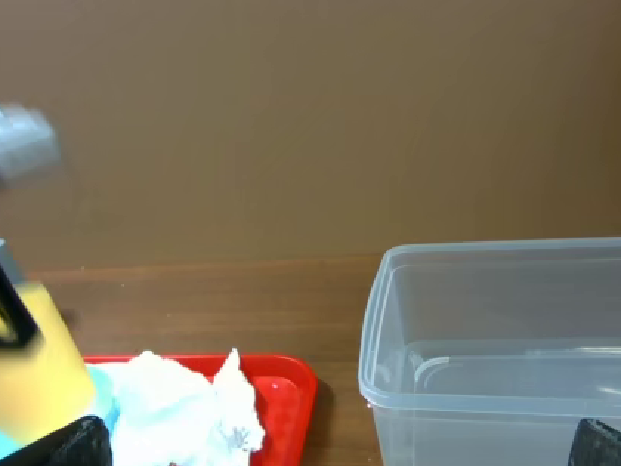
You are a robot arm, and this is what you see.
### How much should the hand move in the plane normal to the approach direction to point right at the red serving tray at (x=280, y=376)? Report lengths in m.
left: 0.053m, down: 0.187m

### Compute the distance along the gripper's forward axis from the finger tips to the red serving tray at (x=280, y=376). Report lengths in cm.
around 26.2cm

